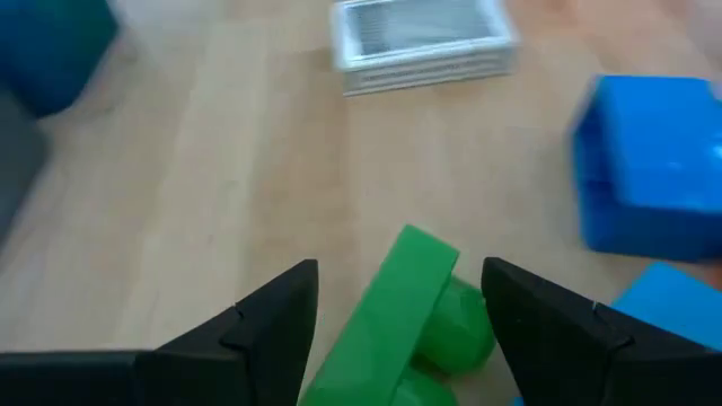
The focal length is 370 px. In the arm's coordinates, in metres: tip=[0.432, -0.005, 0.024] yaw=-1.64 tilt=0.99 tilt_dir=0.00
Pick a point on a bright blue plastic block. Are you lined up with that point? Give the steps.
Bright blue plastic block: at (648, 131)
Spot straight below the gripper: (397, 270)
Error right in the image: about 0.087 m
Error up in the image: about 0.044 m
Image right, in the arm's axes = (cos(yaw), sin(yaw)) = (cos(-1.64), sin(-1.64)) = (-0.069, -0.998)
Image up, in the arm's axes = (-sin(yaw), cos(yaw)) = (0.998, -0.069)
Move = error right * image right + error up * image up = 0.087 * (-0.069, -0.998) + 0.044 * (0.998, -0.069) = (0.038, -0.090) m
New position = tip + move = (0.432, -0.005) + (0.038, -0.090) = (0.470, -0.095) m
Distance to move = sqrt(0.038^2 + (-0.090)^2) = 0.098 m
Lined up (within 0.02 m)? 0.098 >= 0.02, so no
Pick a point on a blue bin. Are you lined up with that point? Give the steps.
Blue bin: at (56, 32)
Spot straight below the gripper: (397, 270)
Error right in the image: about -0.186 m
Error up in the image: about 0.152 m
Image right, in the arm's axes = (cos(yaw), sin(yaw)) = (cos(-1.64), sin(-1.64)) = (-0.069, -0.998)
Image up, in the arm's axes = (-sin(yaw), cos(yaw)) = (0.998, -0.069)
Move = error right * image right + error up * image up = -0.186 * (-0.069, -0.998) + 0.152 * (0.998, -0.069) = (0.165, 0.175) m
New position = tip + move = (0.432, -0.005) + (0.165, 0.175) = (0.597, 0.170) m
Distance to move = sqrt(0.165^2 + 0.175^2) = 0.241 m
Lined up (within 0.02 m)? 0.241 >= 0.02, so no
